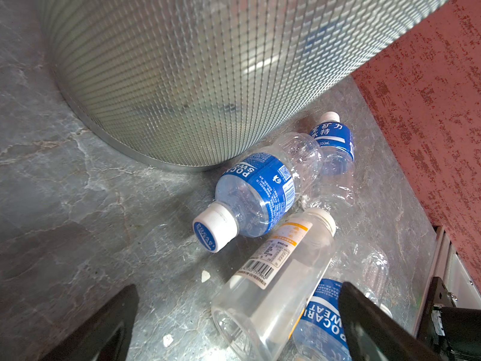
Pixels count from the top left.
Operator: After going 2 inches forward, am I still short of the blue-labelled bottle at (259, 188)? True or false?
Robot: true
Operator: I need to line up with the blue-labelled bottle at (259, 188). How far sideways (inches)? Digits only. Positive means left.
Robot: -0.7
